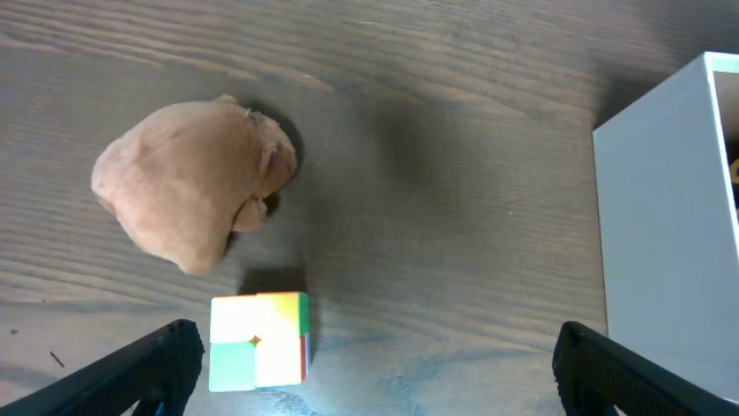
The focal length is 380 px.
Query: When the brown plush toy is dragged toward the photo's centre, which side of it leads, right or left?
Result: right
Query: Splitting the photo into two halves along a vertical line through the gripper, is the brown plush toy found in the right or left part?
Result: left
